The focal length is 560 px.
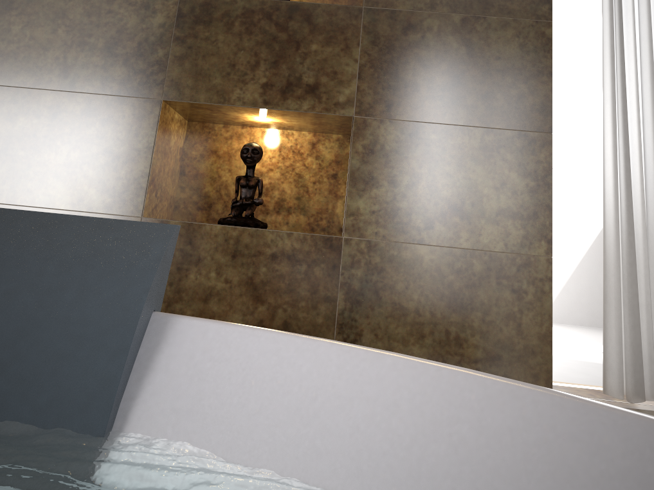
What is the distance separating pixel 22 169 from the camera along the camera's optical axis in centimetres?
165

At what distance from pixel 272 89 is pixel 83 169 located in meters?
0.61

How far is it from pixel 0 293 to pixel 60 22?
122 cm

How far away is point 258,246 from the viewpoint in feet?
5.34

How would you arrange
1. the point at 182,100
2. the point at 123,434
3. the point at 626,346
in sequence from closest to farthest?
the point at 123,434
the point at 626,346
the point at 182,100

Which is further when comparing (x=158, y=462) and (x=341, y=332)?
(x=341, y=332)

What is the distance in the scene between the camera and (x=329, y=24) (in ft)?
5.35

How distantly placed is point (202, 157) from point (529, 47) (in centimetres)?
114

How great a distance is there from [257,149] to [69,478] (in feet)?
4.02

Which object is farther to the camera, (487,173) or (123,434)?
(487,173)

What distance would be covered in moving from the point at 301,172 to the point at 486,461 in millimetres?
1453

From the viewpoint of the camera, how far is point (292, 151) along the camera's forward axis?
6.29 ft

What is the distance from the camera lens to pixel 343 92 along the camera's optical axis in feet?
5.34

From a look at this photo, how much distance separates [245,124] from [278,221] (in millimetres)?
353

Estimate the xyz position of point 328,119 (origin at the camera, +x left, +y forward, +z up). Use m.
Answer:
(0.00, 1.69, 0.38)

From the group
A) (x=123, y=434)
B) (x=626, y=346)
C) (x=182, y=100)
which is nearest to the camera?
(x=123, y=434)

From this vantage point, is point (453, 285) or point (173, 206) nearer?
point (453, 285)

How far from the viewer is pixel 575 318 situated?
4.05 meters

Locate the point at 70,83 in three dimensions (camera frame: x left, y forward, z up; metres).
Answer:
(0.79, 1.65, 0.49)

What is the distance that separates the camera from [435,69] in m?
1.62

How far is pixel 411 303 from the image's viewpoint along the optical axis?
1.62 metres

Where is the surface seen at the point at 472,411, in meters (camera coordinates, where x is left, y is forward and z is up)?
(-0.14, 0.58, -0.15)

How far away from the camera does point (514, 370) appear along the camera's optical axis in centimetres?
161
